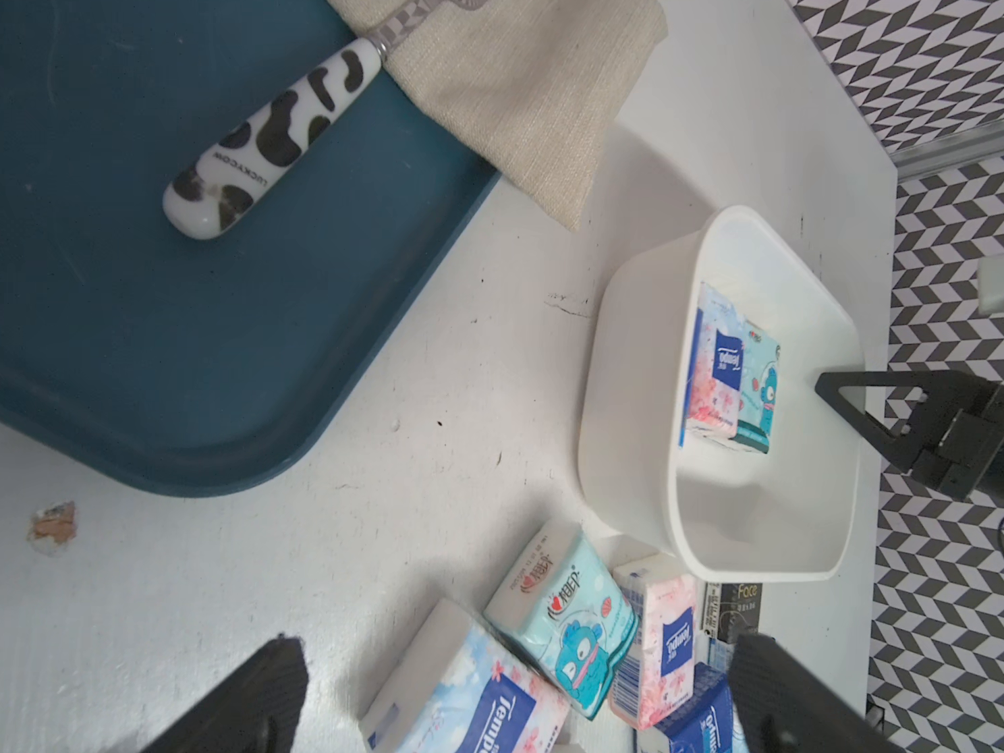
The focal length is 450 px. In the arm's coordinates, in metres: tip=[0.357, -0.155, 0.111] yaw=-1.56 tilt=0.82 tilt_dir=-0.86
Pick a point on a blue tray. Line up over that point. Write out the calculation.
Blue tray: pixel (5, 268)
Where the gripper would land: (332, 538)
Error right in the image ≈ -0.082 m
Error up in the image ≈ 0.078 m
Image right, in the arm's axes = (cos(yaw), sin(yaw)) = (cos(-1.56), sin(-1.56)) = (0.011, -1.000)
Image up, in the arm's axes = (-sin(yaw), cos(yaw)) = (1.000, 0.011)
Move = error right × image right + error up × image up = -0.082 × (0.011, -1.000) + 0.078 × (1.000, 0.011) = (0.077, 0.083) m
Goal = tip + move = (0.357, -0.155) + (0.077, 0.083) = (0.434, -0.072) m
Length of the move = √(0.077² + 0.083²) = 0.113 m
Lined up to begin with (within 0.02 m)? 0.113 ≥ 0.02, so no
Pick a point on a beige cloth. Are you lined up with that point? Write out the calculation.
Beige cloth: pixel (522, 71)
Where the gripper would land: (332, 538)
Error right in the image ≈ 0.066 m
Error up in the image ≈ 0.171 m
Image right, in the arm's axes = (cos(yaw), sin(yaw)) = (cos(-1.56), sin(-1.56)) = (0.011, -1.000)
Image up, in the arm's axes = (-sin(yaw), cos(yaw)) = (1.000, 0.011)
Move = error right × image right + error up × image up = 0.066 × (0.011, -1.000) + 0.171 × (1.000, 0.011) = (0.172, -0.064) m
Goal = tip + move = (0.357, -0.155) + (0.172, -0.064) = (0.529, -0.219) m
Length of the move = √(0.172² + (-0.064)²) = 0.184 m
Lined up (within 0.02 m)? 0.184 ≥ 0.02, so no
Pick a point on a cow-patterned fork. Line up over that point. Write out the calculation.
Cow-patterned fork: pixel (212, 192)
Where the gripper would land: (332, 538)
Error right in the image ≈ -0.041 m
Error up in the image ≈ 0.100 m
Image right, in the arm's axes = (cos(yaw), sin(yaw)) = (cos(-1.56), sin(-1.56)) = (0.011, -1.000)
Image up, in the arm's axes = (-sin(yaw), cos(yaw)) = (1.000, 0.011)
Move = error right × image right + error up × image up = -0.041 × (0.011, -1.000) + 0.100 × (1.000, 0.011) = (0.100, 0.042) m
Goal = tip + move = (0.357, -0.155) + (0.100, 0.042) = (0.457, -0.113) m
Length of the move = √(0.100² + 0.042²) = 0.108 m
Lined up to begin with (within 0.02 m)? 0.108 ≥ 0.02, so no
